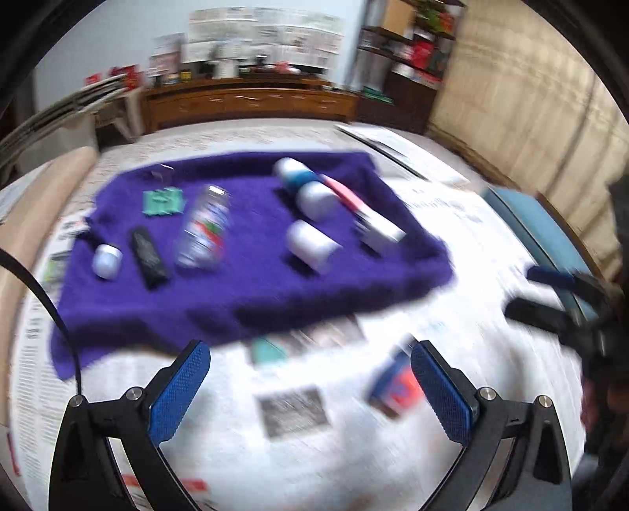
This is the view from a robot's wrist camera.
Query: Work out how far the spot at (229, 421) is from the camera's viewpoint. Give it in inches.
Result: 4.9 inches.
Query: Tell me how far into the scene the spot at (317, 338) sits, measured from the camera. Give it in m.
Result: 0.170 metres.
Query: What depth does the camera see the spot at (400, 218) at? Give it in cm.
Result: 24.0 centimetres.
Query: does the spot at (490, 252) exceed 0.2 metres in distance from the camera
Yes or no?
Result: Yes.
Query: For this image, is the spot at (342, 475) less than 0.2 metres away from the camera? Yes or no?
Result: Yes.
